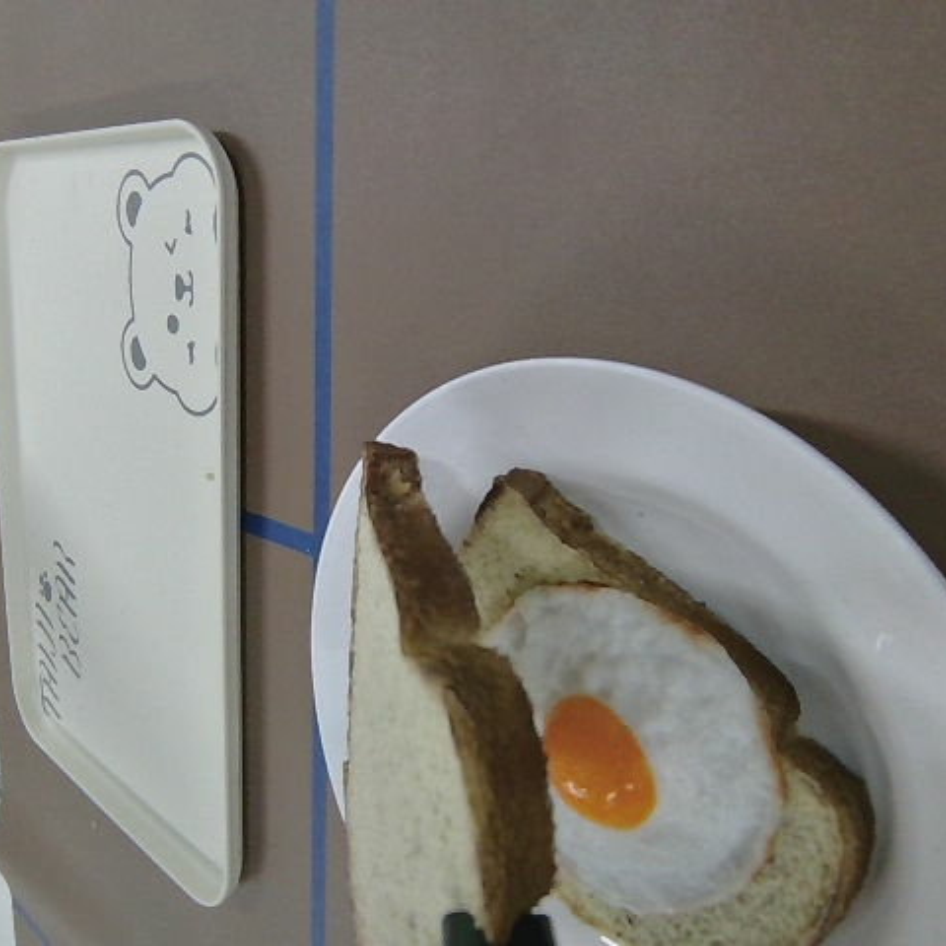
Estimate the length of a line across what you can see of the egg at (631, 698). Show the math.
Physical size ≈ 8.5 cm
Edges: (594, 585), (699, 906)
Size in pixels = √((699 - 594)² + (906 - 585)²) = 338 px
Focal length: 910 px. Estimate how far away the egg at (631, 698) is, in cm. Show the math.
Depth = focal length × physical size / size in pixels = 910 × 8.5 / 338 = 22.9 cm
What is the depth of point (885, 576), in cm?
18.3
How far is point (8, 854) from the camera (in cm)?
72.7
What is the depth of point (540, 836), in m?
0.13
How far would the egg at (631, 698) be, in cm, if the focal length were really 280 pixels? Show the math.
Depth = focal length × physical size / size in pixels = 280 × 8.5 / 338 = 7.0 cm
